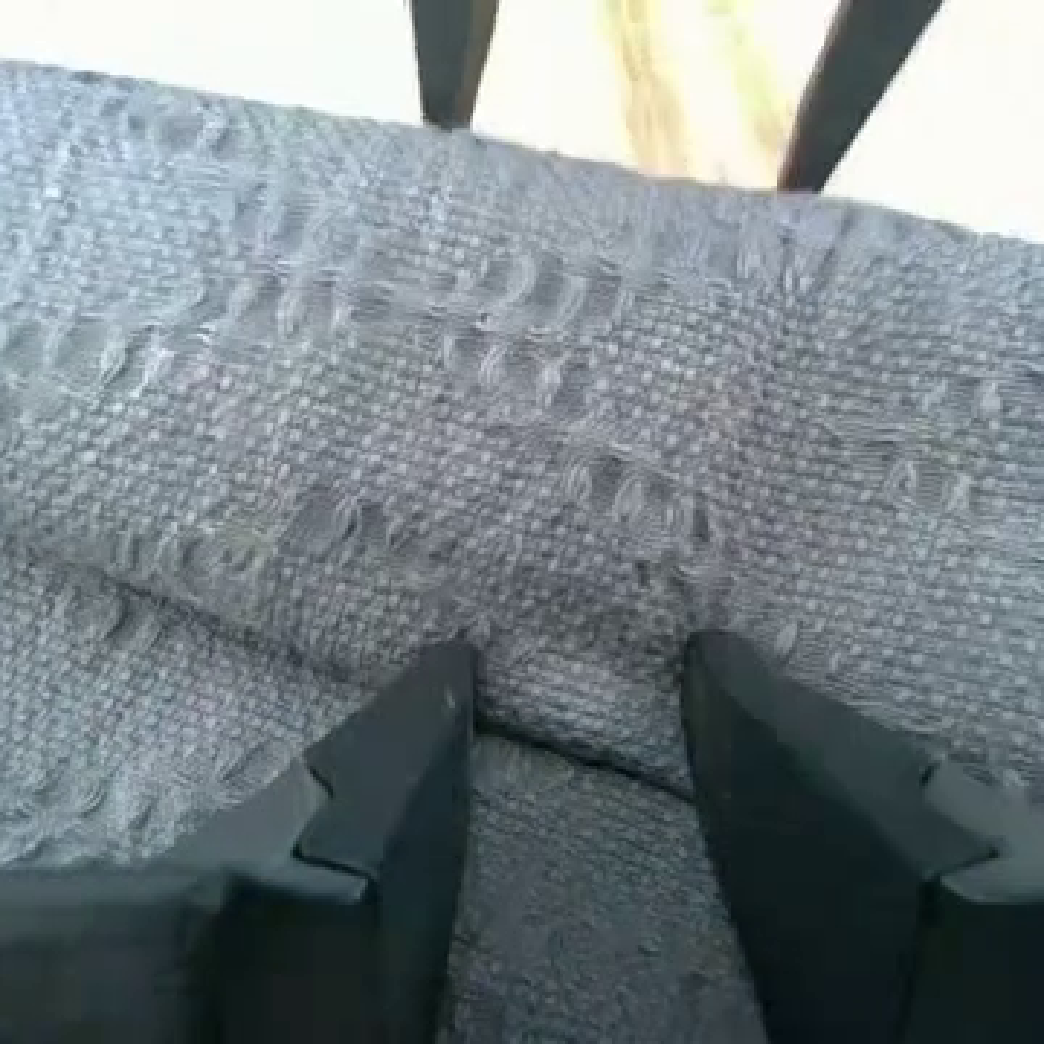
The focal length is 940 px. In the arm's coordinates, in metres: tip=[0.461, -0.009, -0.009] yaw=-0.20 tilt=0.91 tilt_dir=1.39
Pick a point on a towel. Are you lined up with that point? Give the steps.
Towel: at (584, 653)
Going straight down, the gripper lands at: (593, 694)
Error right in the picture ≈ -0.001 m
Error up in the picture ≈ 0.002 m
Picture right, in the arm's axes = (cos(yaw), sin(yaw)) = (cos(-0.20), sin(-0.20)) = (0.980, -0.199)
Picture up, in the arm's axes = (-sin(yaw), cos(yaw)) = (0.199, 0.980)
Move = error right * picture right + error up * picture up = -0.001 * (0.980, -0.199) + 0.002 * (0.199, 0.980) = (-0.001, 0.002) m
Target = tip + move = (0.461, -0.009) + (-0.001, 0.002) = (0.460, -0.007) m
Length of the move = sqrt((-0.001)^2 + 0.002^2) = 0.002 m
Lined up (within 0.02 m)? 0.002 < 0.02, so yes
